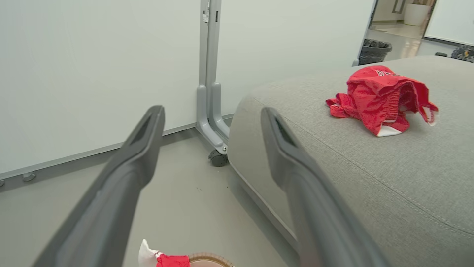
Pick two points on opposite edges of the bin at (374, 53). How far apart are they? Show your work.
Actual span ≈ 14.9 cm
Edge pixels: (360, 50), (385, 56)
Span in pixels = √((385 − 360)² + (56 − 50)²) = 26 px
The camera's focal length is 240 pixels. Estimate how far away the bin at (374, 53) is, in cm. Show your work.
Distance from the camera = focal length × actual span ÷ span in pixels = 240 × 14.9 ÷ 26 = 137.5 cm
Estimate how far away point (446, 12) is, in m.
2.896
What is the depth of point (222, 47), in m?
0.874
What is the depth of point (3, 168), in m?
0.661
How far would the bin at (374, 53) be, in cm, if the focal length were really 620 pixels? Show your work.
Distance from the camera = focal length × actual span ÷ span in pixels = 620 × 14.9 ÷ 26 = 355.3 cm
